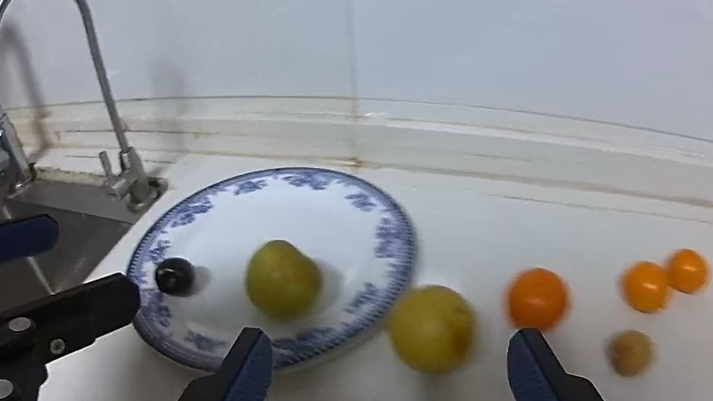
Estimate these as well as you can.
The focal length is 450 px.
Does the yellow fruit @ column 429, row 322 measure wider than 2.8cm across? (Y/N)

Y

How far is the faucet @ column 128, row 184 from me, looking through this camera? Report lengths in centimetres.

It's 38.5cm away.

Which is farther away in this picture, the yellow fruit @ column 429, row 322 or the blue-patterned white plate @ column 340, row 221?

The blue-patterned white plate, it's more distant.

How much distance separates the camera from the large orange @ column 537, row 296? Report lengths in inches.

That's 9.7in.

